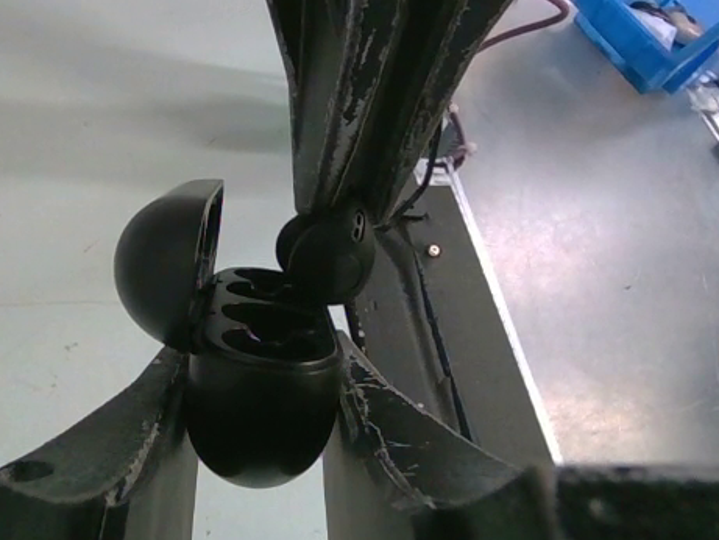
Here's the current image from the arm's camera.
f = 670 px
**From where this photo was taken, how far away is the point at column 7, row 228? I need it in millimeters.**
403

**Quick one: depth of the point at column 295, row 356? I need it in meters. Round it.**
0.10

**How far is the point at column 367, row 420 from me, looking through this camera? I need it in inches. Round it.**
4

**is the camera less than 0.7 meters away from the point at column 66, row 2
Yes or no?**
Yes.

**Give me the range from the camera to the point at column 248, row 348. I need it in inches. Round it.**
4

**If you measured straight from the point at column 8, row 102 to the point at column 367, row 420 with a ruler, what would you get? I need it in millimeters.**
466

